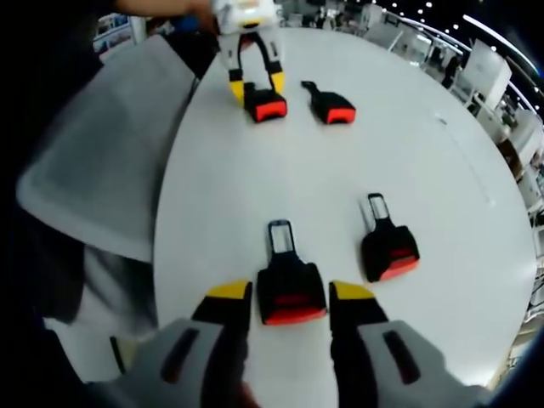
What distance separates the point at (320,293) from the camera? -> 0.115 meters
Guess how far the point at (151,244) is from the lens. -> 0.166 meters
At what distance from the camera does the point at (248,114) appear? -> 0.257 meters
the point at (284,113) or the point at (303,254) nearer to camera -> The point at (303,254)
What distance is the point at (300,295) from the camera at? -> 0.115 meters
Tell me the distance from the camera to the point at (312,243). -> 0.165 meters
